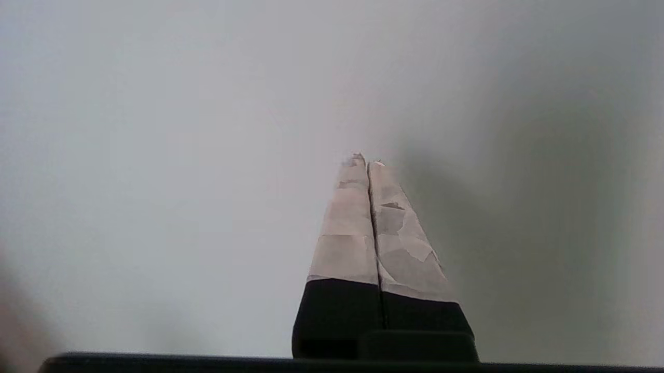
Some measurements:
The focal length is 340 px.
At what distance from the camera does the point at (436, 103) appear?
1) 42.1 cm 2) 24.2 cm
2) 24.2 cm
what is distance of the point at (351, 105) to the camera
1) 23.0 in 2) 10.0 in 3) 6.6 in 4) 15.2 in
2) 10.0 in
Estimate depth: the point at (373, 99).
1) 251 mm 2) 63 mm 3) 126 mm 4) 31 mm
1) 251 mm
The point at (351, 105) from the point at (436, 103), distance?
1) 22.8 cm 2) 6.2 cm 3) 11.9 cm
2) 6.2 cm
